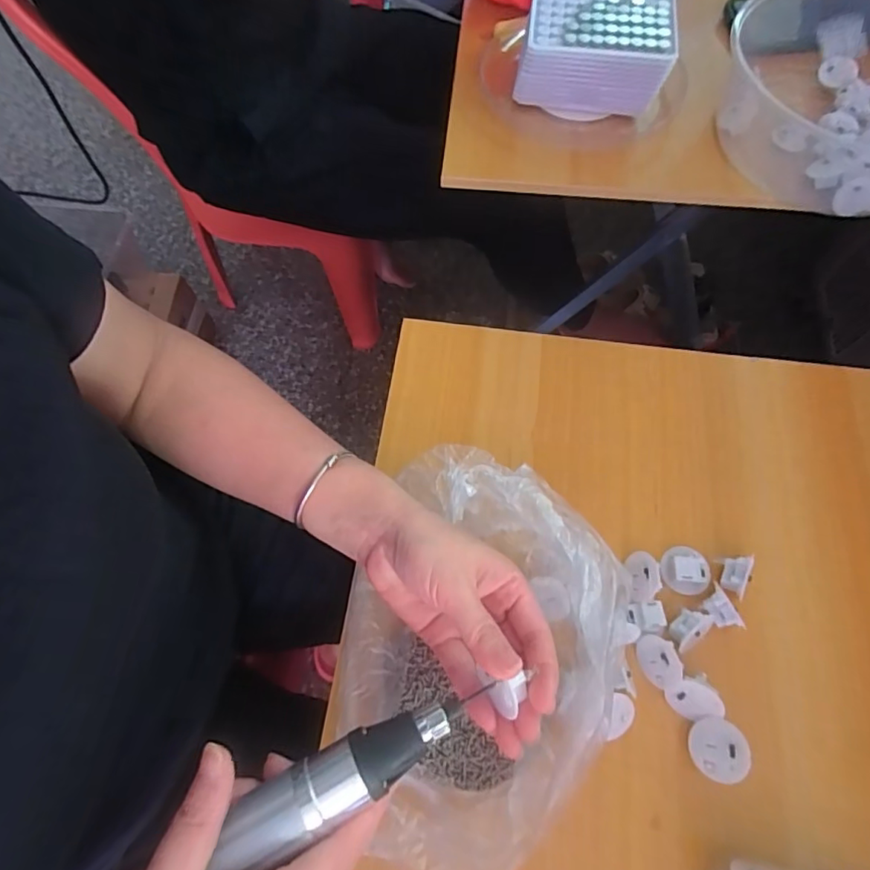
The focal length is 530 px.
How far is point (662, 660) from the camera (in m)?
0.335
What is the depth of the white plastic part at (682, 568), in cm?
36.6
